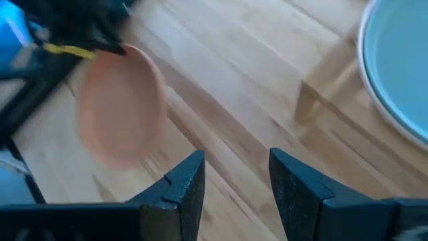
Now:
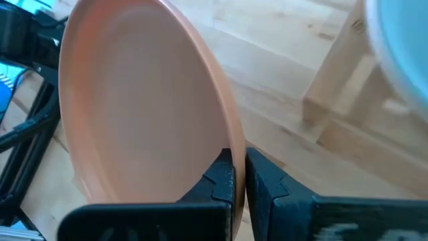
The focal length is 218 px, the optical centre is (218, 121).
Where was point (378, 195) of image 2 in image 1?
hidden
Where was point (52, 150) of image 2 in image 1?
[59, 93]
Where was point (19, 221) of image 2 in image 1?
[7, 149]
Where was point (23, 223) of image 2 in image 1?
[10, 152]
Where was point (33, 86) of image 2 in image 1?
hidden
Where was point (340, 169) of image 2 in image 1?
[312, 164]
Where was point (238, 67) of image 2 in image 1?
[250, 63]
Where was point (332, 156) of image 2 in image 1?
[308, 152]
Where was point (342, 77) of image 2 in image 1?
[333, 74]
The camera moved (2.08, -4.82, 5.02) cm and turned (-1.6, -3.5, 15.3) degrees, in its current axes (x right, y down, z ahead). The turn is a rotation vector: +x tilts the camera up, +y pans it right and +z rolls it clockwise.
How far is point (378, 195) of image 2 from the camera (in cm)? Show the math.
Match in image 1: hidden, so can't triangulate
Depth: about 26.5 cm
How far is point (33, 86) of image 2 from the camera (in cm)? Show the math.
Match in image 1: hidden, so can't triangulate
Depth: about 51.7 cm
